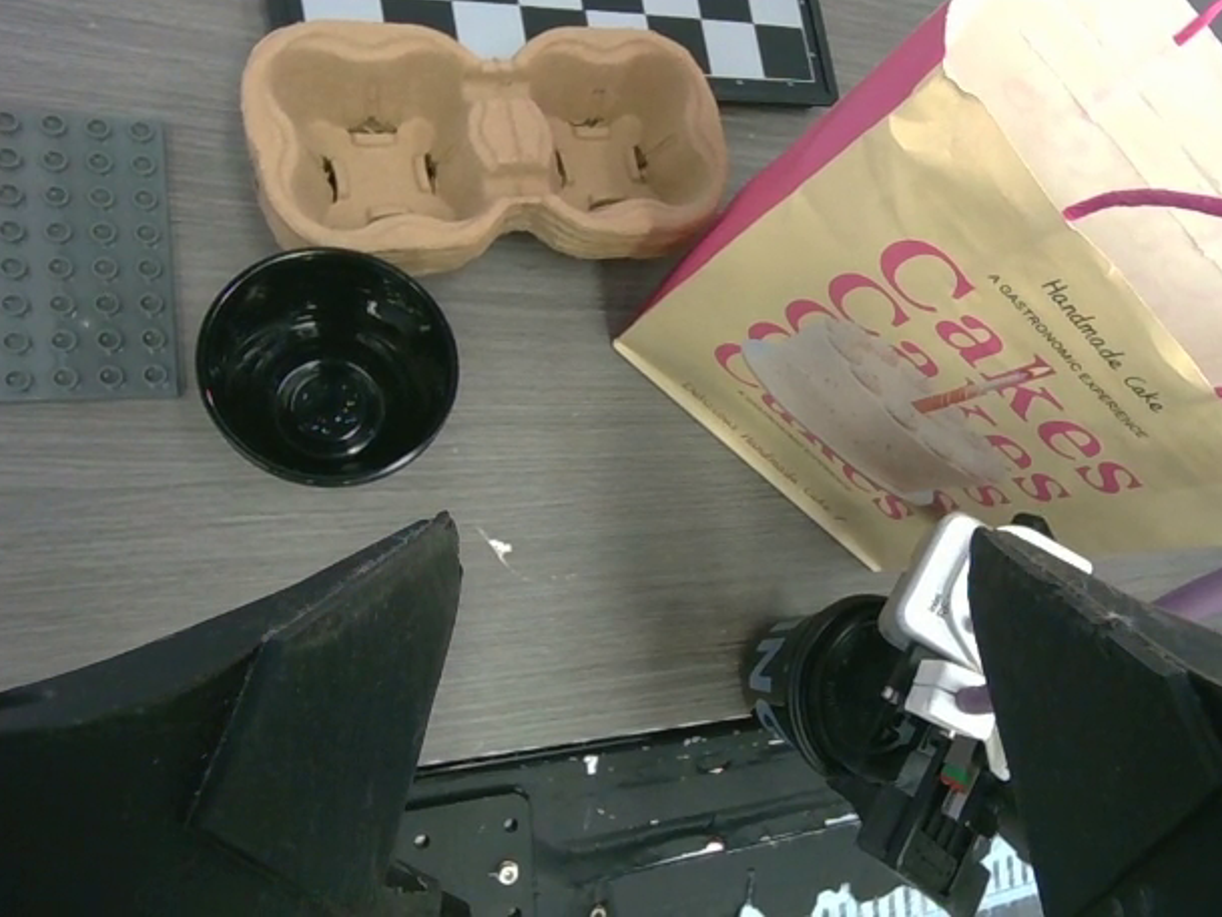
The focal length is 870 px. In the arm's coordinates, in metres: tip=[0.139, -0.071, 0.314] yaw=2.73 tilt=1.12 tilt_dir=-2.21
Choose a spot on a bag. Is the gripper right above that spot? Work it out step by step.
Bag: pixel (994, 320)
Going straight down, the gripper lands at: (452, 590)
Gap right in the image ≈ 0.141 m
Gap up in the image ≈ 0.087 m
Image right, in the arm's axes = (cos(yaw), sin(yaw)) = (cos(2.73), sin(2.73)) = (-0.916, 0.400)
Image up, in the arm's axes = (-sin(yaw), cos(yaw)) = (-0.400, -0.916)
Move = gap right × image right + gap up × image up = 0.141 × (-0.916, 0.400) + 0.087 × (-0.400, -0.916) = (-0.164, -0.023) m
New position = tip + move = (0.139, -0.071) + (-0.164, -0.023) = (-0.025, -0.094) m
Distance to move = √((-0.164)² + (-0.023)²) = 0.166 m
Lined up (within 0.02 m)? 0.166 ≥ 0.02, so no
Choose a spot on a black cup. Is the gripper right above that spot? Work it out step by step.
Black cup: pixel (328, 366)
Going straight down, the gripper lands at: (452, 590)
Gap right in the image ≈ -0.065 m
Gap up in the image ≈ 0.101 m
Image right, in the arm's axes = (cos(yaw), sin(yaw)) = (cos(2.73), sin(2.73)) = (-0.916, 0.400)
Image up, in the arm's axes = (-sin(yaw), cos(yaw)) = (-0.400, -0.916)
Move = gap right × image right + gap up × image up = -0.065 × (-0.916, 0.400) + 0.101 × (-0.400, -0.916) = (0.019, -0.119) m
New position = tip + move = (0.139, -0.071) + (0.019, -0.119) = (0.158, -0.190) m
Distance to move = √(0.019² + (-0.119)²) = 0.121 m
Lined up (within 0.02 m)? 0.121 ≥ 0.02, so no
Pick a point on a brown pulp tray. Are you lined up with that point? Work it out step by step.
Brown pulp tray: pixel (428, 149)
Going straight down, the gripper lands at: (452, 590)
Gap right in the image ≈ -0.029 m
Gap up in the image ≈ 0.208 m
Image right, in the arm's axes = (cos(yaw), sin(yaw)) = (cos(2.73), sin(2.73)) = (-0.916, 0.400)
Image up, in the arm's axes = (-sin(yaw), cos(yaw)) = (-0.400, -0.916)
Move = gap right × image right + gap up × image up = -0.029 × (-0.916, 0.400) + 0.208 × (-0.400, -0.916) = (-0.057, -0.202) m
New position = tip + move = (0.139, -0.071) + (-0.057, -0.202) = (0.082, -0.273) m
Distance to move = √((-0.057)² + (-0.202)²) = 0.210 m
Lined up (within 0.02 m)? 0.210 ≥ 0.02, so no
